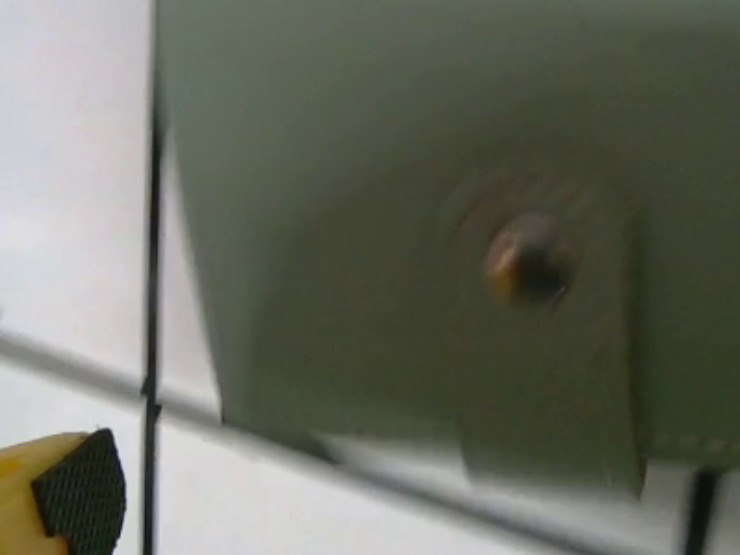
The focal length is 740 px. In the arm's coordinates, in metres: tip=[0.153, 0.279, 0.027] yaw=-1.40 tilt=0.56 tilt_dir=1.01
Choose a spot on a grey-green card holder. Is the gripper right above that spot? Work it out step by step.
Grey-green card holder: at (625, 97)
Where the gripper would land: (503, 418)
Error right in the picture ≈ 0.021 m
Error up in the picture ≈ 0.046 m
Picture right, in the arm's axes = (cos(yaw), sin(yaw)) = (cos(-1.40), sin(-1.40)) = (0.170, -0.985)
Picture up, in the arm's axes = (-sin(yaw), cos(yaw)) = (0.985, 0.170)
Move = error right × picture right + error up × picture up = 0.021 × (0.170, -0.985) + 0.046 × (0.985, 0.170) = (0.049, -0.013) m
Target = tip + move = (0.153, 0.279) + (0.049, -0.013) = (0.202, 0.266) m
Distance to move = √(0.049² + (-0.013)²) = 0.051 m
Lined up (within 0.02 m)? 0.051 ≥ 0.02, so no
